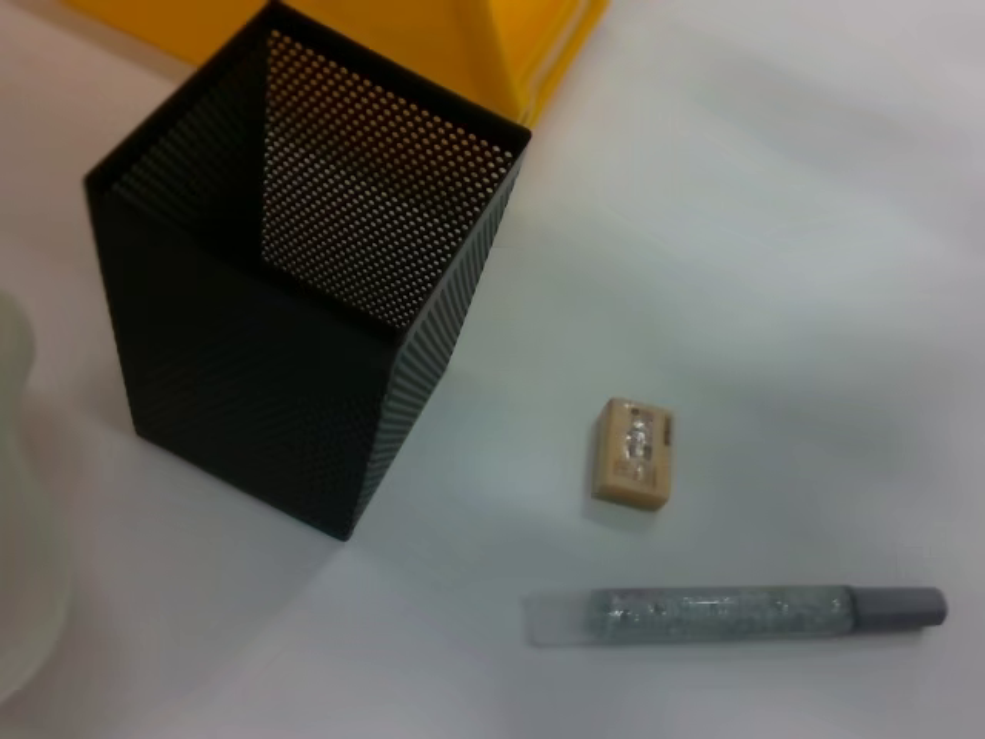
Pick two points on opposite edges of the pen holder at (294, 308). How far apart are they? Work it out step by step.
Physical span: about 12.5 cm
Edges: (174, 453), (377, 55)
Span in the image = sqrt((377 - 174)^2 + (453 - 55)^2) = 447 px
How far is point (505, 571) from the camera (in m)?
0.281
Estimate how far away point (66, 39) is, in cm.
35.9
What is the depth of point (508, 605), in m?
0.276
